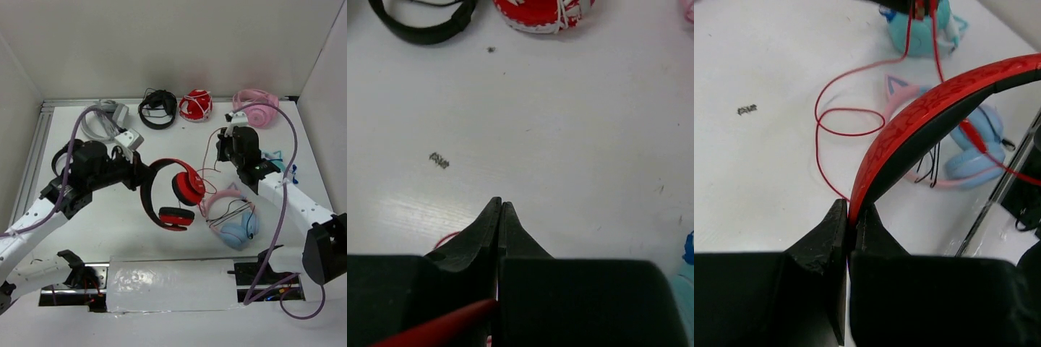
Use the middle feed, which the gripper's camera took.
Query: Tell which is farther away: point column 590, row 220 or point column 693, row 317.
Result: Point column 590, row 220.
Query: From this vantage point, how far off is point column 503, row 217?
Result: 11.6 cm.
Query: Please tell me the depth of point column 409, row 128 as seen from the camera.
Result: 36.5 cm.
Query: Please tell me the depth of point column 361, row 155 as seen from the camera.
Result: 36.0 cm.
Query: Please report the distance between the lens and point column 428, row 133.
Result: 36.0 cm.
Query: depth of point column 431, row 192
Result: 34.1 cm.
